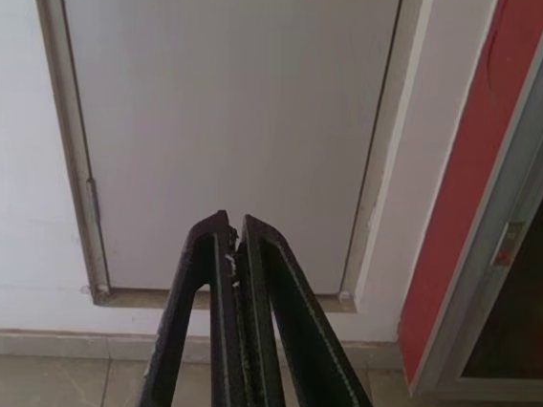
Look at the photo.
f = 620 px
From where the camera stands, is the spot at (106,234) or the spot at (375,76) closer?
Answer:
Comparing the spot at (106,234) and the spot at (375,76), the smaller distance from the camera belongs to the spot at (375,76).
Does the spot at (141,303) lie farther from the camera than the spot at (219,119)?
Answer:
yep
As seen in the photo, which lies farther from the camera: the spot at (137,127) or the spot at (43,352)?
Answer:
Of the two, the spot at (137,127) and the spot at (43,352), the farther is the spot at (43,352).
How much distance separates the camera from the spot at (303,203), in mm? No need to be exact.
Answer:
From the viewpoint of this photo, the spot at (303,203) is 1198 mm away.
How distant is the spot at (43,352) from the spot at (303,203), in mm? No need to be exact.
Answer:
The direct distance between the spot at (303,203) and the spot at (43,352) works out to 711 mm.
